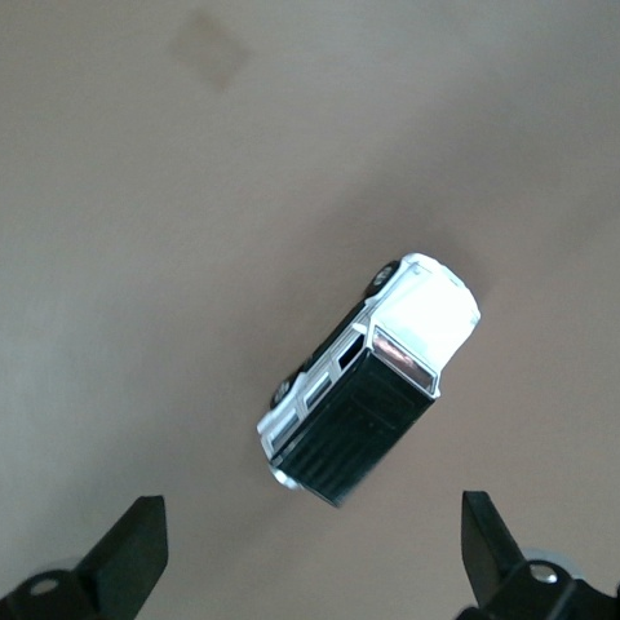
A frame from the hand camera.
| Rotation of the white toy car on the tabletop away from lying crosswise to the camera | 50 deg |
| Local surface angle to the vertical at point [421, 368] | 32 deg |
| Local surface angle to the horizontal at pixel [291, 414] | 83 deg |
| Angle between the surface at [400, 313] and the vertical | 79 deg |
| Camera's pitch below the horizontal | 75 deg |
